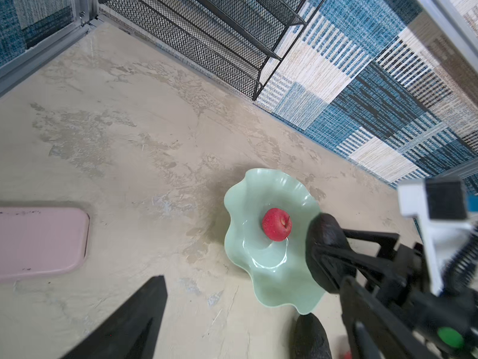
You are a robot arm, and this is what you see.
1. For the red apple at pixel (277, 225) to switch to the other side of the gripper, must it move right or left in the camera's view?
Left.
2. Is the statement 'the red apple is to the right of the gripper, as the camera sees it' false or true?
True.
